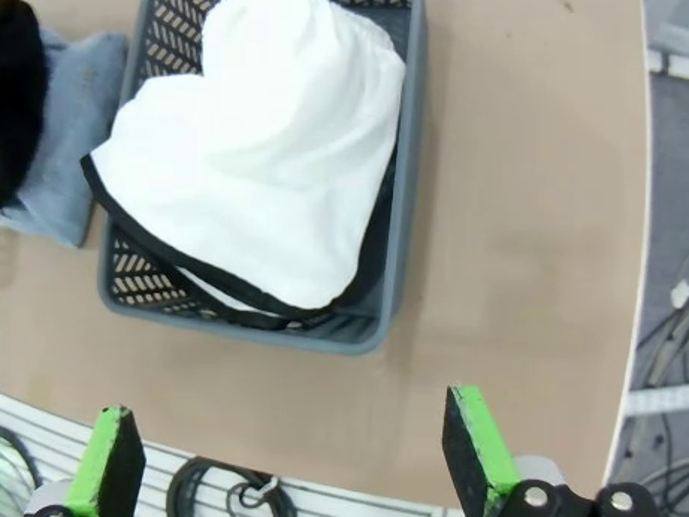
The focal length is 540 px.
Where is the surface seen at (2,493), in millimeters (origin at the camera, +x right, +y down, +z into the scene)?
(-583, 403, 738)

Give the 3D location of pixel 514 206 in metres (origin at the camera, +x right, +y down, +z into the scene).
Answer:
(0.142, -0.043, 0.437)

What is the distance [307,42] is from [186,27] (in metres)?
0.164

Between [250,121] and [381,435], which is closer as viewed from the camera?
[250,121]

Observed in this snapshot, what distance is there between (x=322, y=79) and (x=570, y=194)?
0.753 ft

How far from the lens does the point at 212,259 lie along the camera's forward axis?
341mm

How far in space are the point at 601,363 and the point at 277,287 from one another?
27.6cm

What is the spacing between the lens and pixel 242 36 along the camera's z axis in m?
0.340

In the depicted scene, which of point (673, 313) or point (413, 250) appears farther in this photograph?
point (673, 313)

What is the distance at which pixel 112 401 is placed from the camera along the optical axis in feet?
1.722

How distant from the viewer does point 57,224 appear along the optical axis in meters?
0.503

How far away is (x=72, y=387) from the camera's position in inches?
21.21

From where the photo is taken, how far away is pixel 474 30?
0.448m

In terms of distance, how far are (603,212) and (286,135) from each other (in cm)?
27.0

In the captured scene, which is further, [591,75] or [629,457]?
[629,457]

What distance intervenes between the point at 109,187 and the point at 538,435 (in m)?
0.387

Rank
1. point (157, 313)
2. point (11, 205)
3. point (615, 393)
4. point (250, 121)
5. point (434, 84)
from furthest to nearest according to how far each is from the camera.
point (11, 205)
point (434, 84)
point (615, 393)
point (157, 313)
point (250, 121)

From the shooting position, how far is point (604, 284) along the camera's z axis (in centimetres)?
41.7

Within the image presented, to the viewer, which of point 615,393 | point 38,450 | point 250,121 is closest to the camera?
point 250,121

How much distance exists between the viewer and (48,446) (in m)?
0.715

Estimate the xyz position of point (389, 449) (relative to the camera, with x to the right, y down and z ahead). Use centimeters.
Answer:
(4.0, 16.7, 45.6)

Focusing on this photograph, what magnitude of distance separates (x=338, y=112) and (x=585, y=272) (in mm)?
240

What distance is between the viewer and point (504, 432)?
433 millimetres
